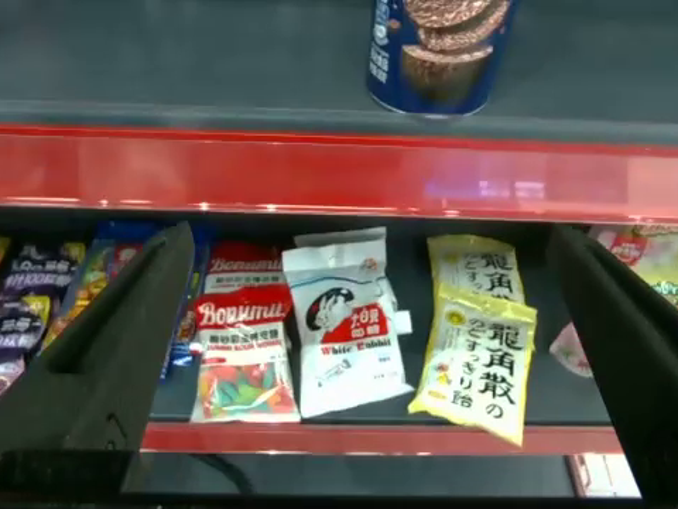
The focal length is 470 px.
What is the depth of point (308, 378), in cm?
57.4
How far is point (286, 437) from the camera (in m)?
0.563
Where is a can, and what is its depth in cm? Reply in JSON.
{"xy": [439, 37], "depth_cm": 19.8}
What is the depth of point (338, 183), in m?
0.233
